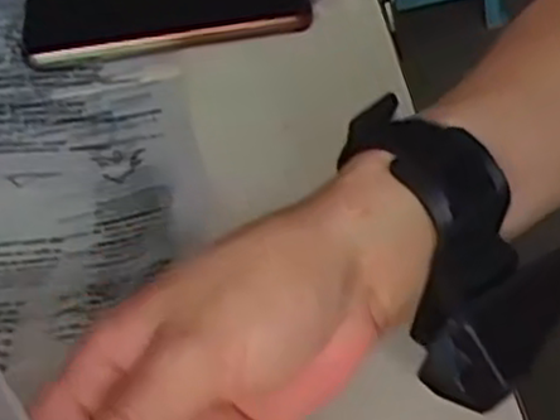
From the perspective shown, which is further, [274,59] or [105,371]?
[274,59]

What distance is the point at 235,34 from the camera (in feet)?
1.720

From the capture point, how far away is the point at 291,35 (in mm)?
529

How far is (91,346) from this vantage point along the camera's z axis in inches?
10.85

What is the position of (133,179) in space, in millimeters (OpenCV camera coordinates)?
(-70, -14, 446)

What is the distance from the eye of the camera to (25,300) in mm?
378

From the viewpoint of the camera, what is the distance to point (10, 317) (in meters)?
0.370

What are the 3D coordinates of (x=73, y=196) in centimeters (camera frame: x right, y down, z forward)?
(-9.6, -0.6, 43.8)

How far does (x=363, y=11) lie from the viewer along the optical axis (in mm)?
547

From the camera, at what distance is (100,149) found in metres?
0.468

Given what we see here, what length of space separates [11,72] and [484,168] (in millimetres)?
324

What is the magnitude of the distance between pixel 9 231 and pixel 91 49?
0.140 m

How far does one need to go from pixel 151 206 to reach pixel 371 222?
0.175 m

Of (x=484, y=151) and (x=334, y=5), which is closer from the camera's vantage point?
(x=484, y=151)

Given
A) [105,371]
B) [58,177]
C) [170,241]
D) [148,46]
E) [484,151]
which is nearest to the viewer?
[105,371]

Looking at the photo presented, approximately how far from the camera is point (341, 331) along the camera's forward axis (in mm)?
274

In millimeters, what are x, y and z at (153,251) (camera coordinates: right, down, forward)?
(-54, 18, 401)

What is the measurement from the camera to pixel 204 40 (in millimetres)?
523

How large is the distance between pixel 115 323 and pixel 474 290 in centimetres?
11.4

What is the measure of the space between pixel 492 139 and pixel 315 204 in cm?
7.2

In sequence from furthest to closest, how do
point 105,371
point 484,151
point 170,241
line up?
point 170,241, point 484,151, point 105,371

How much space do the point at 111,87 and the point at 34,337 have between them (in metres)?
0.189

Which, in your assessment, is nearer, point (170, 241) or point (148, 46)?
point (170, 241)
